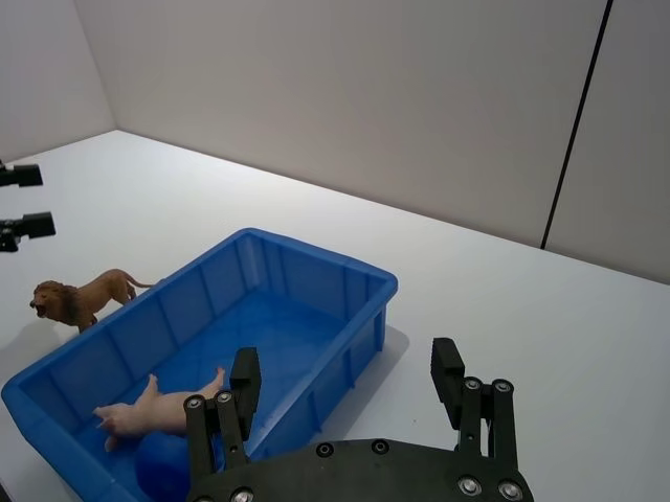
Can you tell how far the point at <538, 286> is from the camera in centimeters?
Answer:
around 43.5 centimetres
Can you tell how far the point at <506, 343> is from the camera in centimeters?
Answer:
around 37.4 centimetres
Can you tell how far the point at <177, 264> is from the camera in centimeters?
Answer:
around 51.2 centimetres
Can you tell how far the point at <499, 154> is from the camera in centimeters?
Answer:
around 47.4 centimetres
Can you tell how far the point at <666, 181> is from the camera in centimeters?
Answer:
around 38.8 centimetres
Can you tell how far the box @ <314, 267> is from the camera in centimeters?
Answer:
around 38.9 centimetres
